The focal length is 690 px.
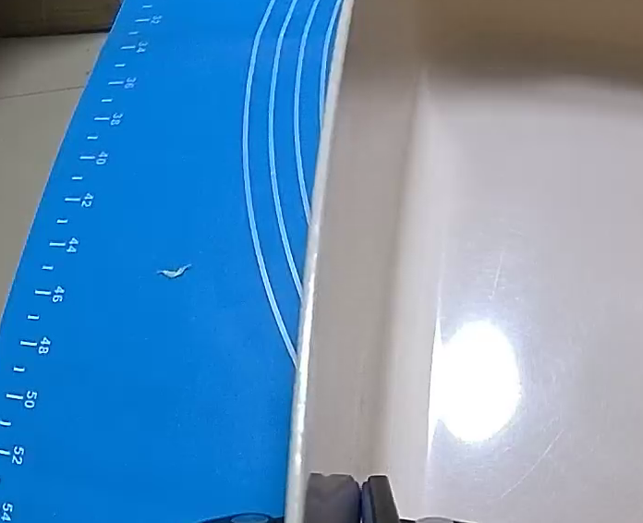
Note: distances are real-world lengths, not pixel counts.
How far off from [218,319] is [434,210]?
0.081 meters

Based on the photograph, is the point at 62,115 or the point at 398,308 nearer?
the point at 398,308

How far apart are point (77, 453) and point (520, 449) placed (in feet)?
0.454

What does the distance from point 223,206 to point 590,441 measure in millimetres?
146

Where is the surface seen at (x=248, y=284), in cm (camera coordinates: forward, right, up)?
(22.7, -2.4, -0.7)

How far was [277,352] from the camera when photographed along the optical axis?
215 millimetres

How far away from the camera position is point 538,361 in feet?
0.678

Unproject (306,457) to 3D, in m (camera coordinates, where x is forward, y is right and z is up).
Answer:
(0.090, -0.002, -0.026)

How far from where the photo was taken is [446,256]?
8.88 inches

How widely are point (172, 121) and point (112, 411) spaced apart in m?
0.116

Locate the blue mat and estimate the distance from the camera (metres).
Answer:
(179,201), 0.244 metres

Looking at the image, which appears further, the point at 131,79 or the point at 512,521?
the point at 131,79

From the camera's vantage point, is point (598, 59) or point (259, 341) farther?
point (598, 59)

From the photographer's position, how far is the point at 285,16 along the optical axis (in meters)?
0.288

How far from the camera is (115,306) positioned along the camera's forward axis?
227 mm

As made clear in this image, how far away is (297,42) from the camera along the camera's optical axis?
27.9 centimetres

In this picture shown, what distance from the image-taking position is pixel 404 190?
0.227m

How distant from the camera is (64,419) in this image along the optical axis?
209 millimetres
